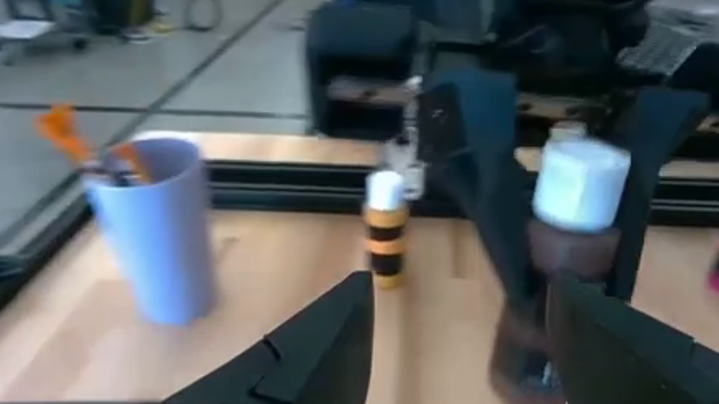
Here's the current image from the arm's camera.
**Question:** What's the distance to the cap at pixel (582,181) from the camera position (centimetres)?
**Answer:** 15.1

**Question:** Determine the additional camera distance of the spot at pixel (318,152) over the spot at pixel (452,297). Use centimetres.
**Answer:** 21.6

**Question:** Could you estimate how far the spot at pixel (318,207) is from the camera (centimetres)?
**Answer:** 55.3

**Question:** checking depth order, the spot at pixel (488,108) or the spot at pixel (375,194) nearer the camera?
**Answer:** spot at pixel (488,108)

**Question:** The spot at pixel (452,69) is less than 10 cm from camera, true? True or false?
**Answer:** false

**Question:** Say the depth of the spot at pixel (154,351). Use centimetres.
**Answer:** 40.3

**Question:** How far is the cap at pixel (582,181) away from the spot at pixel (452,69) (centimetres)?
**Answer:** 5.7

